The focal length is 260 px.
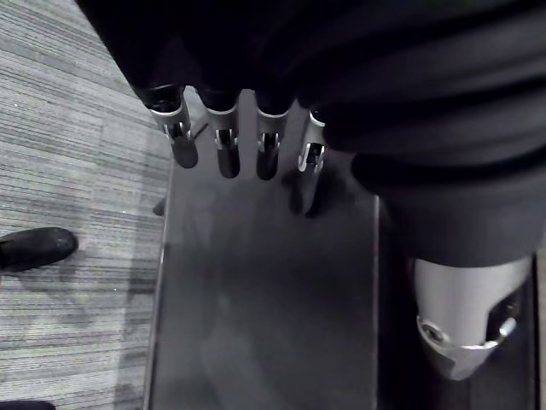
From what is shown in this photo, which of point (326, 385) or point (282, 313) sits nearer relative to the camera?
point (326, 385)

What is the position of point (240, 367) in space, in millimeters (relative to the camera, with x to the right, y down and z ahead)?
(-30, 117, 193)

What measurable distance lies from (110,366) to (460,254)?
2.265 feet

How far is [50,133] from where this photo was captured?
1.676 ft

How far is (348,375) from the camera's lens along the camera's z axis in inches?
4.77

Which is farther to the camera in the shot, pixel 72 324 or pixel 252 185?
pixel 72 324

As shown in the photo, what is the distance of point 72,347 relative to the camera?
504mm

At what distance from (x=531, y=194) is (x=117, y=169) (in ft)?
2.175

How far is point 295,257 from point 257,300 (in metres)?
0.051

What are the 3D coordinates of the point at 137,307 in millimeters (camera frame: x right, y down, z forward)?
(-314, 212, 571)

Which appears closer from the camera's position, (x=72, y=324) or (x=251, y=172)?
(x=251, y=172)

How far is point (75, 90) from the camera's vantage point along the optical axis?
53.8 centimetres

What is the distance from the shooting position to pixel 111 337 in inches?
21.26

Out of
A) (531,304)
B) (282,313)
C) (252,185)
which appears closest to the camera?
(531,304)

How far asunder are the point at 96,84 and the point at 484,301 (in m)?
0.729

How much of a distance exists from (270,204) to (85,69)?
624 millimetres

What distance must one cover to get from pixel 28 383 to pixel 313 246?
64.9 cm

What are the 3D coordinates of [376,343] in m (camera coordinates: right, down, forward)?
(0.042, 0.058, 0.113)

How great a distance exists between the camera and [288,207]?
0.554 ft

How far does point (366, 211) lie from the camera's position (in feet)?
0.406

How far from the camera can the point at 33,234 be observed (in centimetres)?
46.7

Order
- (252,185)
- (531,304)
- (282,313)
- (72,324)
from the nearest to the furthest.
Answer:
(531,304) < (282,313) < (252,185) < (72,324)

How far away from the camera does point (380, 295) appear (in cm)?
11.4
